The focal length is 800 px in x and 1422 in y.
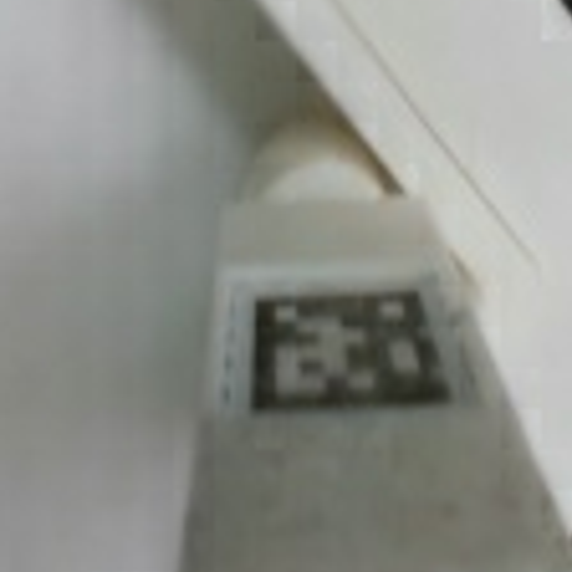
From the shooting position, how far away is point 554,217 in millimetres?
127

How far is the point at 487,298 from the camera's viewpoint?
0.423ft

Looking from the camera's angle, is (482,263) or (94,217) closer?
(482,263)

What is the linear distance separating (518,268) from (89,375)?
0.265ft

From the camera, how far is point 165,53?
0.484 ft

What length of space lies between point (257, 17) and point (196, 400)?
0.044 meters

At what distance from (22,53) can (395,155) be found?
6.9 cm

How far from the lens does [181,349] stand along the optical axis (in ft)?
0.514

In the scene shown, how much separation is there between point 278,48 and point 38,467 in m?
0.065

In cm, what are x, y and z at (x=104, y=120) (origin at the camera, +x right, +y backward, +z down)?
(-3.3, -14.9, -1.7)

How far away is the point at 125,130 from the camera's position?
149 millimetres

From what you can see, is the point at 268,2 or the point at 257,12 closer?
the point at 268,2

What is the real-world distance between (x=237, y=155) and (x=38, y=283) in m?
0.040

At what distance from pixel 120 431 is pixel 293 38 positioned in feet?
0.202

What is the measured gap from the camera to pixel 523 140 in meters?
0.125

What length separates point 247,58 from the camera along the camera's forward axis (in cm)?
14.8

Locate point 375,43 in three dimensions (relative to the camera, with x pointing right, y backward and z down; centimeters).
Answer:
(1.4, -12.2, -2.1)

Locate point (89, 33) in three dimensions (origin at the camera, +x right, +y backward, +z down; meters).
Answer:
(-0.036, -0.146, -0.026)

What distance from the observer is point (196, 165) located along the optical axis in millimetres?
151

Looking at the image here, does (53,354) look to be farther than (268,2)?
Yes

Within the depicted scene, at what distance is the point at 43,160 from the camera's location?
0.490 ft
